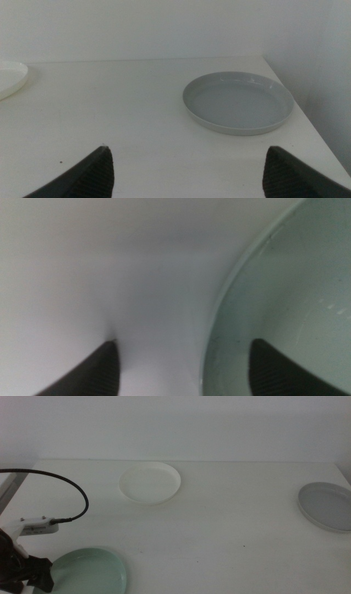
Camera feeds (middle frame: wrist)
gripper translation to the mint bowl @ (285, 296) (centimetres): right: 4.8, up: 3.0, forward: 0.9
